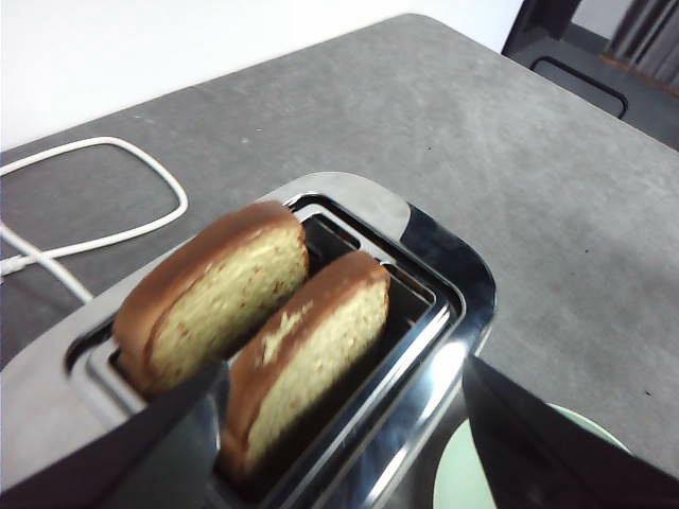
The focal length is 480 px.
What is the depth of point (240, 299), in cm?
23.5
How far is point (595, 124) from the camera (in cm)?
83.7
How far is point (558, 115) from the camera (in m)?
0.83
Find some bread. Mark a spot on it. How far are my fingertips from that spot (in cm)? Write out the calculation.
Where the fingertips would meet: pixel (351, 370), depth ≈ 12.3 cm
Bread: pixel (192, 312), depth ≈ 20.6 cm
Forward = object depth - fingertip depth = 20.6 - 12.3 = 8.3 cm
Right of the fingertips ≈ -6.7 cm
Down from the fingertips ≈ -0.5 cm
Total distance = √(forward² + right² + down²) = √(8.3² + (-6.7)² + (-0.5)²) = 10.7 cm
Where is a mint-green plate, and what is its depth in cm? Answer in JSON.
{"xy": [460, 485], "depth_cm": 38.4}
